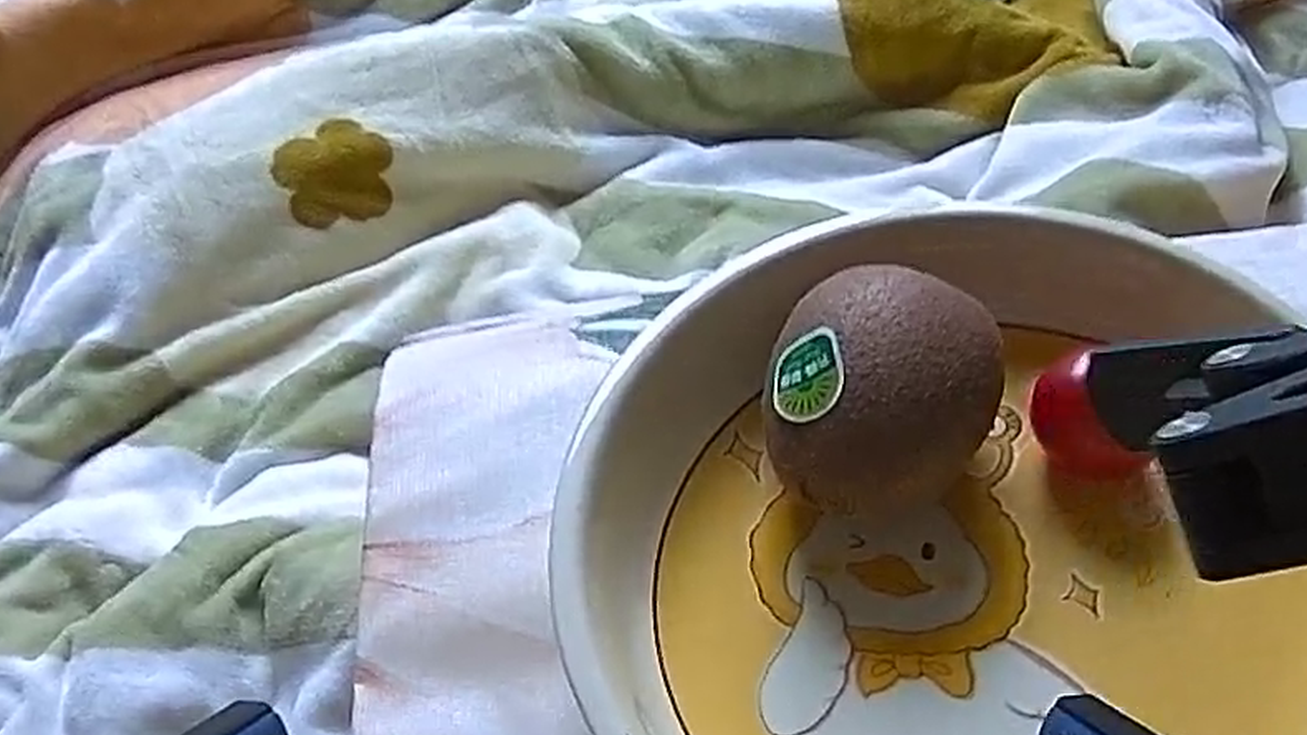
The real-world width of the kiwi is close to fifty-two millimetres.
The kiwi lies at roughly two hundred fifty millimetres from the camera.
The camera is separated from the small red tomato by two hundred sixty-five millimetres.
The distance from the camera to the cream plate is two hundred forty-five millimetres.
